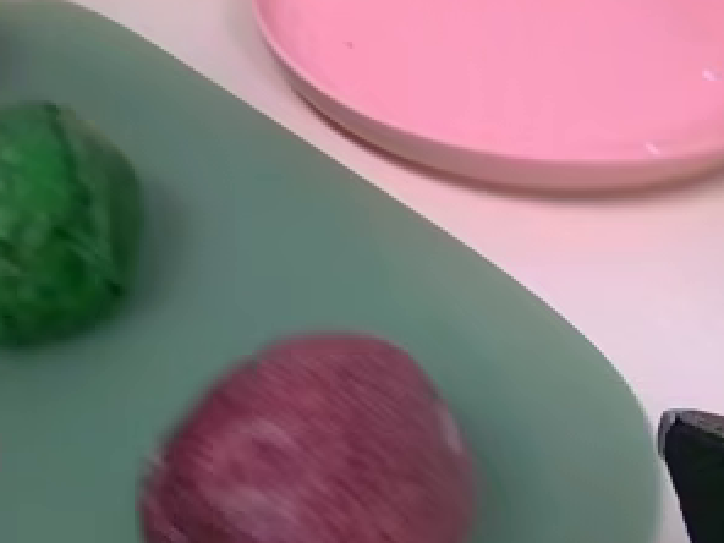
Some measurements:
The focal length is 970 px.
true distance the maroon fruit at pixel (x=306, y=497) to pixel (x=580, y=341): 117 mm
true distance pixel (x=558, y=96) to pixel (x=681, y=336): 101 mm
true distance pixel (x=693, y=236) to pixel (x=209, y=89): 158 mm
true distance pixel (x=45, y=35) to pixel (x=500, y=194): 173 mm
distance camera to the maroon fruit at pixel (x=306, y=497): 158 mm
